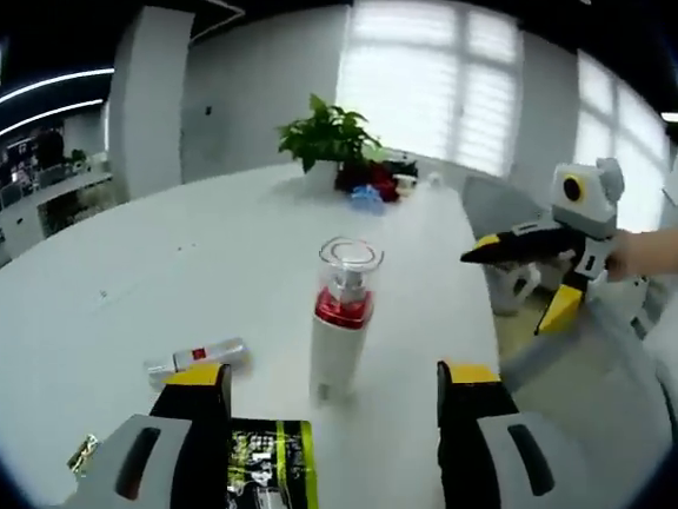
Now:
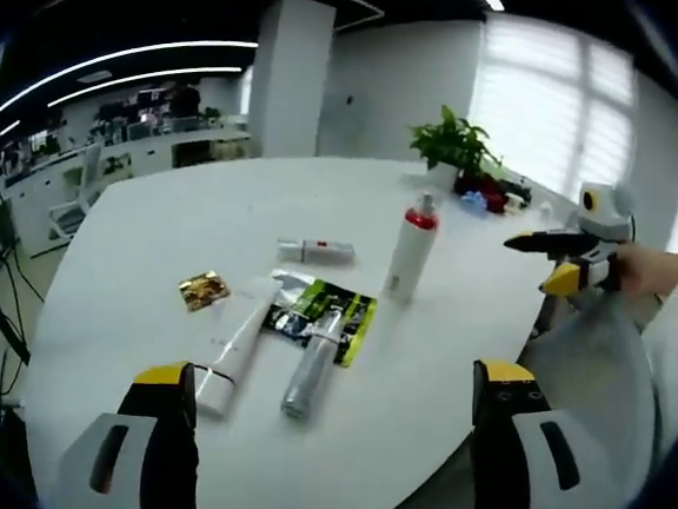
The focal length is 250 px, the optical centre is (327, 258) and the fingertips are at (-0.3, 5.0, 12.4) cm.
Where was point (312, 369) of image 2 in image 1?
out of view
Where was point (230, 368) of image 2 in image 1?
out of view
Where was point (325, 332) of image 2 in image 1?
out of view
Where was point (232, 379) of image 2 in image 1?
out of view
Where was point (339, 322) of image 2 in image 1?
[277, 494]
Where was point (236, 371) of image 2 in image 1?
out of view
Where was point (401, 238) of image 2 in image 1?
[314, 340]
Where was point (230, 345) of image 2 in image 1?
out of view
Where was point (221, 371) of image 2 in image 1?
out of view
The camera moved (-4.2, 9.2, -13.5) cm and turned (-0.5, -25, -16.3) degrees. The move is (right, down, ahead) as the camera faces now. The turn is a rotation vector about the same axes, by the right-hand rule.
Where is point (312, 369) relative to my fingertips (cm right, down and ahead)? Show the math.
In image 1: out of view, so can't triangulate
Depth ≈ 20.9 cm
Right of the camera ≈ -1.3 cm
Down from the camera ≈ 9.9 cm
Offset = (right, down, depth) - fingertips = (-1.3, 9.9, 20.9) - (-0.3, 5.0, 12.4) = (-1.0, 4.9, 8.5) cm
Between the fingers? no
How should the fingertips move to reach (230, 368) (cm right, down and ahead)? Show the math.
In image 1: out of view, so can't triangulate
Depth ≈ 19.9 cm
Right of the camera ≈ -8.8 cm
Down from the camera ≈ 9.9 cm
Offset = (right, down, depth) - fingertips = (-8.8, 9.9, 19.9) - (-0.3, 5.0, 12.4) = (-8.5, 4.9, 7.5) cm
Between the fingers? no
